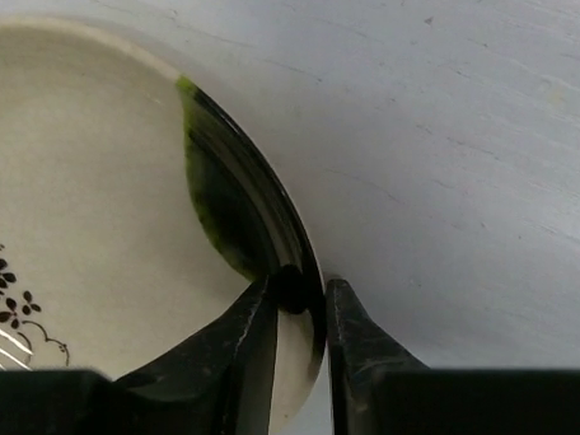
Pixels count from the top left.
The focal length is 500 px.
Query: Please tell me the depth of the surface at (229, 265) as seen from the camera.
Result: It's roughly 151 millimeters from the lens.
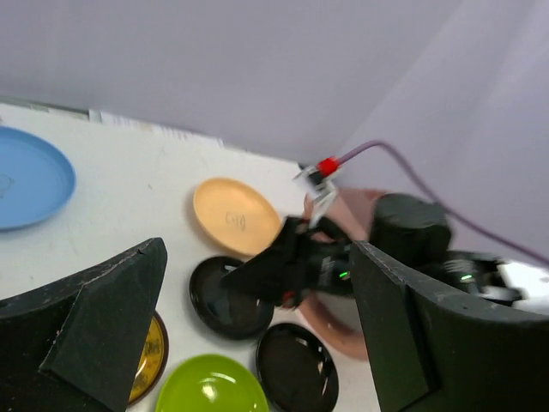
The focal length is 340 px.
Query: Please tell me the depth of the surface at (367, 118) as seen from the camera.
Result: It's roughly 1045 millimeters from the lens.
